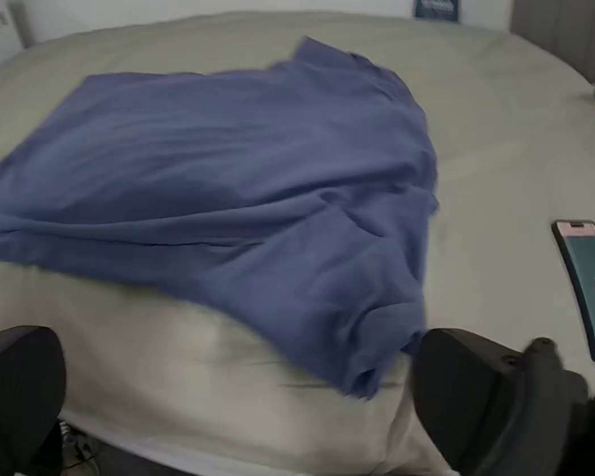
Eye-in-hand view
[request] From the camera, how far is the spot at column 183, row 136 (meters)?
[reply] 0.366 meters.
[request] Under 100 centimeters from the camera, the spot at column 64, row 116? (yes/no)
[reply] Yes.
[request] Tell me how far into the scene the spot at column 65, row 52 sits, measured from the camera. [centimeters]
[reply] 75.8 centimeters.
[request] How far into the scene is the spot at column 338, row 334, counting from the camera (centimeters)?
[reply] 21.6 centimeters.
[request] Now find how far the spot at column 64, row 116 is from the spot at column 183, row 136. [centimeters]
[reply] 28.3 centimeters.
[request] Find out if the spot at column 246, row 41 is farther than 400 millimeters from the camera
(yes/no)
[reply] Yes.
